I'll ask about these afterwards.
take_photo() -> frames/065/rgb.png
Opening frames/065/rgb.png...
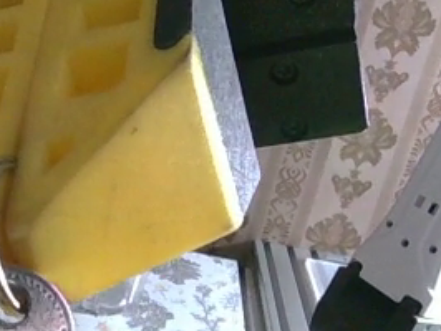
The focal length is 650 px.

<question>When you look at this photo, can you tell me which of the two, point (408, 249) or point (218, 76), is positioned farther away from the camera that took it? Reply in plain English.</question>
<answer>The more distant is point (408, 249).</answer>
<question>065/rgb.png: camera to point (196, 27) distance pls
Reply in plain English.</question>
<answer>Maybe 3.7 inches.</answer>
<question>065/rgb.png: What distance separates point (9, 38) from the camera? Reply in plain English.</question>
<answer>4.1 inches.</answer>
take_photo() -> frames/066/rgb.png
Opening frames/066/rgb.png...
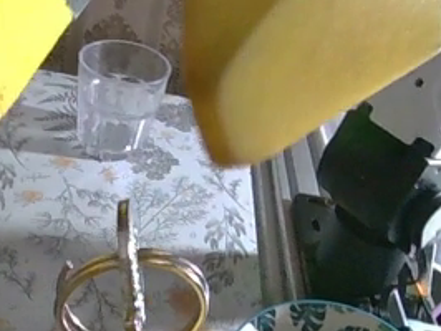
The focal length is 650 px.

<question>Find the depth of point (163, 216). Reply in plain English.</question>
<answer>Roughly 21.8 inches.</answer>
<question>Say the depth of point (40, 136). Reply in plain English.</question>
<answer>That's 23.7 inches.</answer>
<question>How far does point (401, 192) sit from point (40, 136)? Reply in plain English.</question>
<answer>~13.2 inches</answer>
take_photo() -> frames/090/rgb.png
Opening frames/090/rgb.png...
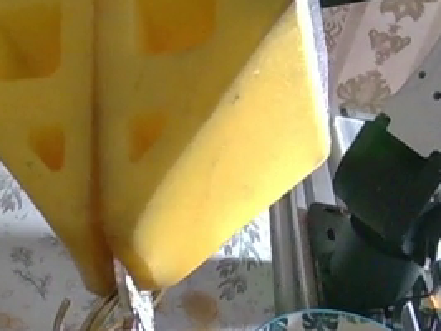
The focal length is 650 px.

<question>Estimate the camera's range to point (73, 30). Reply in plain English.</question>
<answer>Looks like 3.1 inches.</answer>
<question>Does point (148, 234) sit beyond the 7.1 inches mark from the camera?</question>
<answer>no</answer>
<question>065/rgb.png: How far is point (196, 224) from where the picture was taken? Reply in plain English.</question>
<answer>I'd estimate 3.8 inches.</answer>
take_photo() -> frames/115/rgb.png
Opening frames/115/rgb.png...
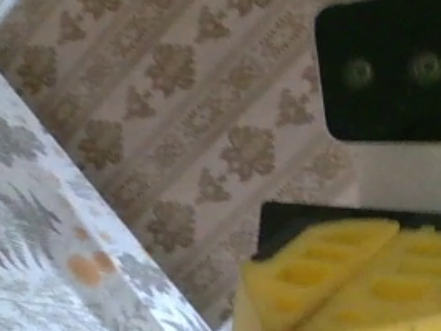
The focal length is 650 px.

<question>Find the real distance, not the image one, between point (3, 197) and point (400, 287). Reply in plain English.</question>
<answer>Close to 21.5 inches.</answer>
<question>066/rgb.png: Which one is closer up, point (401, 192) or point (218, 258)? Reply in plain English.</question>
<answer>Point (401, 192), I think.</answer>
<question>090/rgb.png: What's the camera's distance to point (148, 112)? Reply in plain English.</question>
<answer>Maybe 2.9 inches.</answer>
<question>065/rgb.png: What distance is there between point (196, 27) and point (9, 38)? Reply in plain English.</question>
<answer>It comes to 1.3 inches.</answer>
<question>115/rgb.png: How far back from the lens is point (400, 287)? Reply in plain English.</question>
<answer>The camera is 5.2 inches from point (400, 287).</answer>
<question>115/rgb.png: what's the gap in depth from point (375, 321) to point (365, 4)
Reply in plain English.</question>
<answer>Looks like 2.4 inches.</answer>
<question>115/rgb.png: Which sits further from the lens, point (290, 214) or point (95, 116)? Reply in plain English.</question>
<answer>Point (95, 116), it's more distant.</answer>
